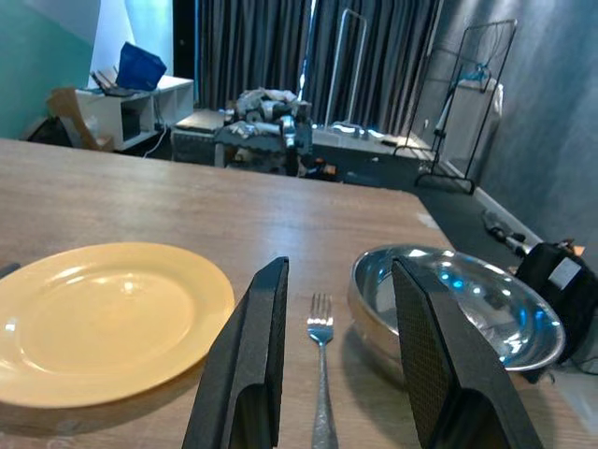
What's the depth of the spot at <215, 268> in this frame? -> Somewhere near 38.5 centimetres.
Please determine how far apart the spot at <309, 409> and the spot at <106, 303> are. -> About 19.8 centimetres apart.
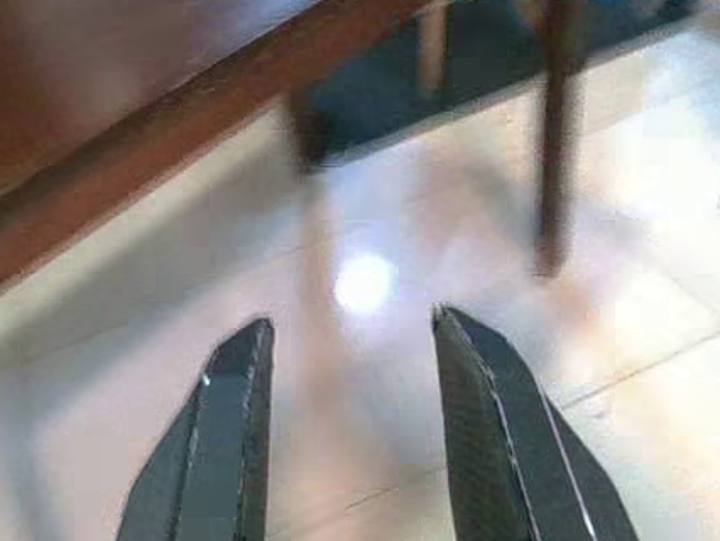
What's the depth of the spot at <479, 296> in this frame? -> Somewhere near 120.3 centimetres.
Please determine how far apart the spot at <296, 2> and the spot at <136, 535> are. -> About 51.9 centimetres apart.
